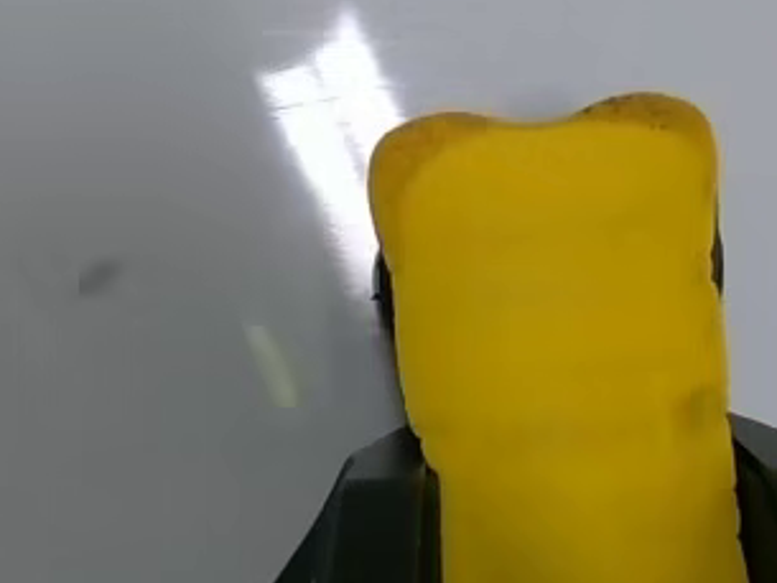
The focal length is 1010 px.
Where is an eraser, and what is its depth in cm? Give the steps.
Location: (569, 523)
Edges: (442, 502), (736, 472)
Apparent size = sqrt((736 - 442)^2 + (502 - 472)^2) = 296 px
Physical size ≈ 2.4 cm
Distance = focal length * physical size / apparent size = 1010 * 2.4 / 296 = 8.2 cm
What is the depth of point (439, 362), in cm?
8.7
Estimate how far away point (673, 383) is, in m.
0.085
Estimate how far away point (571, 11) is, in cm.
12.4
